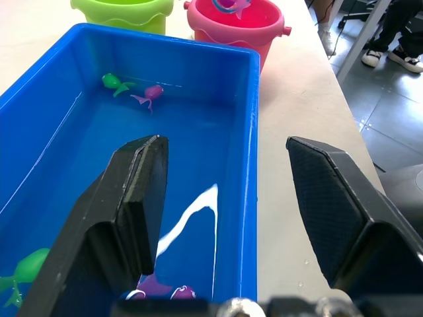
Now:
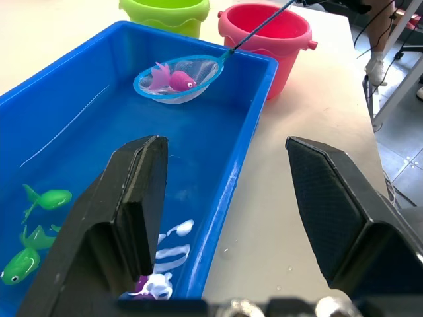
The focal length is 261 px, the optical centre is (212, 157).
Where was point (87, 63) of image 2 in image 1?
[51, 77]
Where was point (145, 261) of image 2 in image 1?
on the gripper
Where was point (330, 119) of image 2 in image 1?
[309, 103]
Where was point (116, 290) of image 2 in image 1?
on the gripper
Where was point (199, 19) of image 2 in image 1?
[166, 13]
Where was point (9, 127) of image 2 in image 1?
out of view
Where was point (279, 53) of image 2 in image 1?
[258, 44]
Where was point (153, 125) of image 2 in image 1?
[137, 136]
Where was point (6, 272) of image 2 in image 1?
out of view
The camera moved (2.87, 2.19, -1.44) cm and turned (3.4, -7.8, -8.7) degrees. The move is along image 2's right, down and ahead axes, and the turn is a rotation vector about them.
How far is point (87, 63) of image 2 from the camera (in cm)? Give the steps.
Match in image 1: (51, 77)
Lens distortion: small
With the camera's turn undone = (51, 77) rotated by (-3.4, 7.8, 8.7) degrees = (110, 79)
Parallax in x = 110 − 87 = 23 px
Pixels from centre = 110 − 212 = -102 px
Depth = (focal length × move right − pixels from centre × move ahead) / parallax = (261 × 2.87 − (-102) × (-1.44)) / 23 = (749.07 − 146.88) / 23 = 602.19 / 23 = 26.2 cm
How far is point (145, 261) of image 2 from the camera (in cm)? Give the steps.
Match in image 1: it moves with the camera, so can't triangulate
Depth ≈ 6.5 cm
